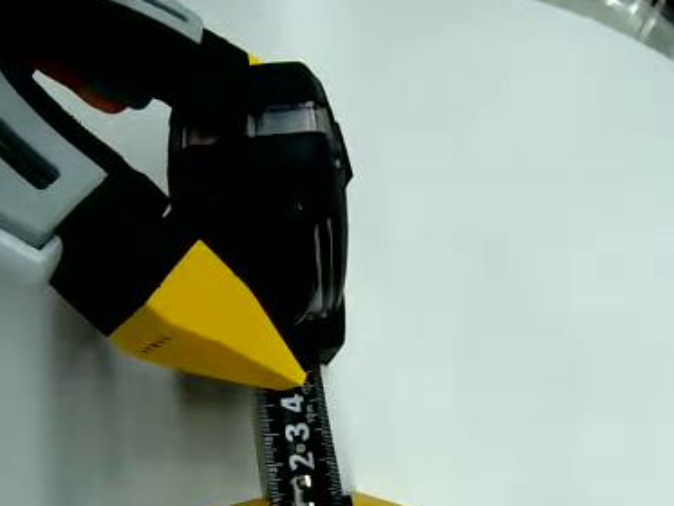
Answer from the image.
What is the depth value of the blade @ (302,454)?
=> 4.0 inches
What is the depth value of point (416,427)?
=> 5.1 inches
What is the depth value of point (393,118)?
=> 8.1 inches
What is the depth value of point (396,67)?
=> 9.2 inches
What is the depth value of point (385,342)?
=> 5.7 inches
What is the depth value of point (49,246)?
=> 2.3 inches
